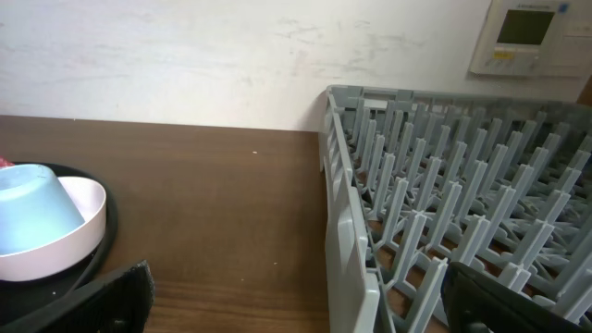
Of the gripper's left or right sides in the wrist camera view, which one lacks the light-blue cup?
right
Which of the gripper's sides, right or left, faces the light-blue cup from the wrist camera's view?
left
